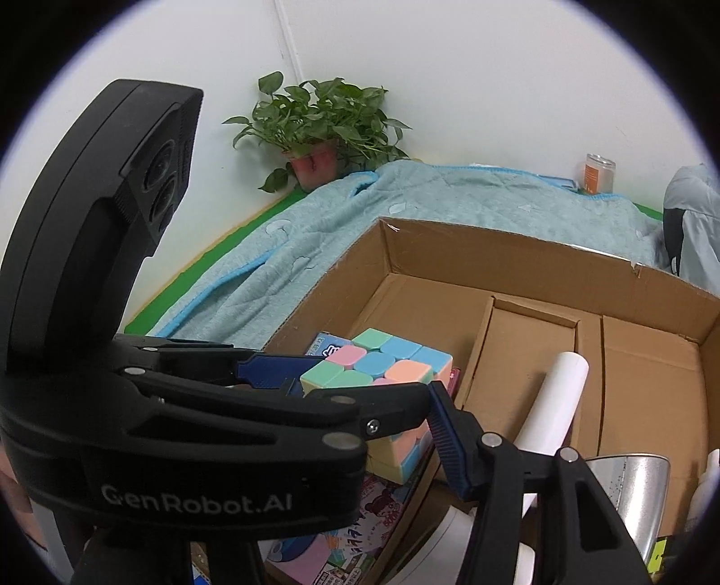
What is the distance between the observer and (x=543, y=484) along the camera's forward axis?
2.39 inches

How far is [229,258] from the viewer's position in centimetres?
38.0

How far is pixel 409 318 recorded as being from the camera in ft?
0.845

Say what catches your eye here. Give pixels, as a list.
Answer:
- cube [383, 360]

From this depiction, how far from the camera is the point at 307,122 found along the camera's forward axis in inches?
18.82

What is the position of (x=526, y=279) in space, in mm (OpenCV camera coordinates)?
(156, -33, 230)

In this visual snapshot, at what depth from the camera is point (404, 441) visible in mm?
114

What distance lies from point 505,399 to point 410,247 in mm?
184

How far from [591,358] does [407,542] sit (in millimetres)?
202

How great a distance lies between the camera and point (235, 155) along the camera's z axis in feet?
1.829

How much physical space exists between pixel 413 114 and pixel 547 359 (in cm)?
67.5

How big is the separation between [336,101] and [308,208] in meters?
0.292

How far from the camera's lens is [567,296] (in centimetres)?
21.4

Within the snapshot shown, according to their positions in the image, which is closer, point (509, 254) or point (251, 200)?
point (509, 254)

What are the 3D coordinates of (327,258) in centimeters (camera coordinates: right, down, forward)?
(-4.9, -7.9, 38.3)

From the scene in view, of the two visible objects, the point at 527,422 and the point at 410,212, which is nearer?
the point at 527,422

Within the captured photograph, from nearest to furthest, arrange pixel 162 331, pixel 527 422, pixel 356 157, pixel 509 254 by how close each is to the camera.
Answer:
1. pixel 527 422
2. pixel 509 254
3. pixel 162 331
4. pixel 356 157

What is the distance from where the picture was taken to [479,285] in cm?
26.1
